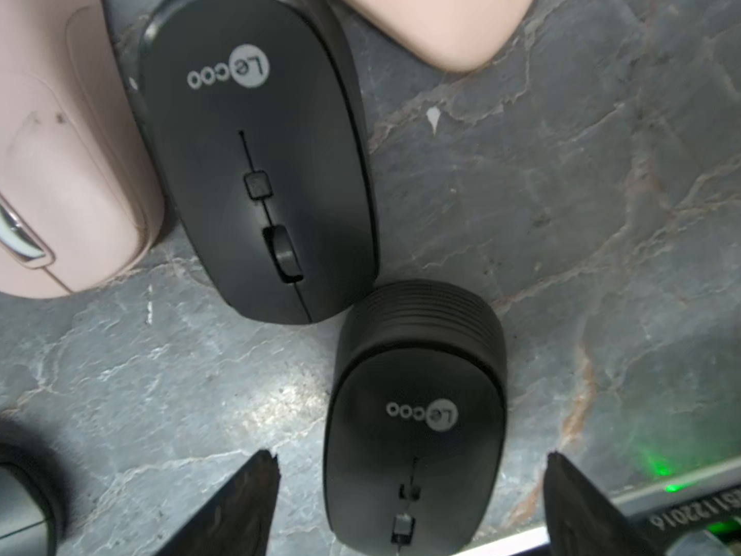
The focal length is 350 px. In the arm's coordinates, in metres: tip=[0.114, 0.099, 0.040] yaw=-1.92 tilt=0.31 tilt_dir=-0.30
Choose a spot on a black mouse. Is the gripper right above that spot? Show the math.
Black mouse: pixel (249, 89)
Where the gripper would land: (417, 446)
Offset right in the picture ~ -0.043 m
Offset up in the picture ~ 0.093 m
Picture right, in the arm's axes = (cos(yaw), sin(yaw)) = (cos(-1.92), sin(-1.92)) = (-0.342, -0.940)
Picture up, in the arm's axes = (-sin(yaw), cos(yaw)) = (0.940, -0.342)
Move = offset right * picture right + offset up * picture up = -0.043 * (-0.342, -0.940) + 0.093 * (0.940, -0.342) = (0.102, 0.009) m
Goal = tip + move = (0.114, 0.099) + (0.102, 0.009) = (0.216, 0.108) m
Length of the move = sqrt(0.102**2 + 0.009**2) = 0.102 m
Lined up (within 0.02 m)? 0.102 >= 0.02, so no
